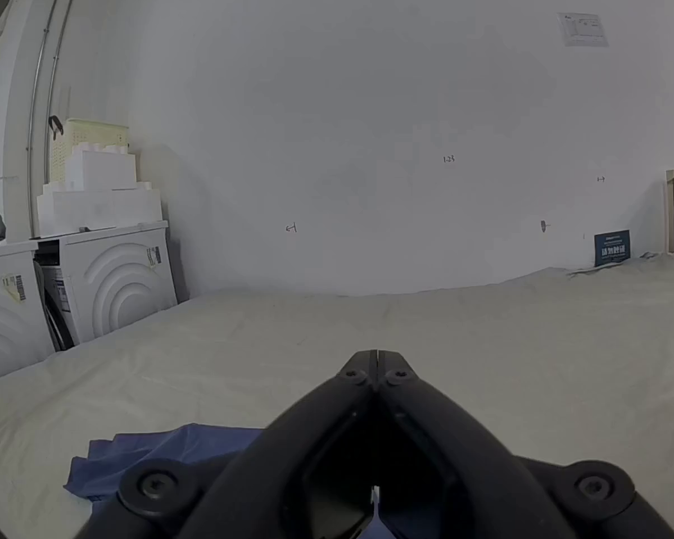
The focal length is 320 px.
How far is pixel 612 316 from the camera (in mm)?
553

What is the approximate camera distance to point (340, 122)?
113.3 cm

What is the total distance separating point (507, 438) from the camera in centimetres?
35.9

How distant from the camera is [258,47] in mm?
1152

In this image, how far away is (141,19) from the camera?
1302mm

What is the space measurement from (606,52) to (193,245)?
2.049 metres

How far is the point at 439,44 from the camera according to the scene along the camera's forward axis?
0.951m

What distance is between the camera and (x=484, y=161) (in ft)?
3.337

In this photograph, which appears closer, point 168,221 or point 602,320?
point 602,320

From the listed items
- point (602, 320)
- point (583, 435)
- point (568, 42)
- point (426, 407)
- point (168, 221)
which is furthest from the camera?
point (168, 221)

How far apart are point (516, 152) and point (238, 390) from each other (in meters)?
1.136

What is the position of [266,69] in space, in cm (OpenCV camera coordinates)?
(-33.0, -83.5, 116.6)

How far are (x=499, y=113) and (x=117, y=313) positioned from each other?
5.325 ft

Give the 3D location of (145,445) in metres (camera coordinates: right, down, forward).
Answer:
(-0.310, 0.291, 0.413)

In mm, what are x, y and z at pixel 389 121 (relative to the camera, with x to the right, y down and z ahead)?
(189, -548, 1079)

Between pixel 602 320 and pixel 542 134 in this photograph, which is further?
pixel 542 134

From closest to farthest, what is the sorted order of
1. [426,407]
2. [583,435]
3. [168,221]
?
[426,407]
[583,435]
[168,221]

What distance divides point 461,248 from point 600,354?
27.80 inches

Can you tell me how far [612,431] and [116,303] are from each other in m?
1.424

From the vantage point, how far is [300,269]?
51.59 inches

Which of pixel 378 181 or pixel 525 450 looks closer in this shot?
pixel 525 450

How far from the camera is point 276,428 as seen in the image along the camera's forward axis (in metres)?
0.074

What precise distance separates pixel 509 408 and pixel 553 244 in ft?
2.836
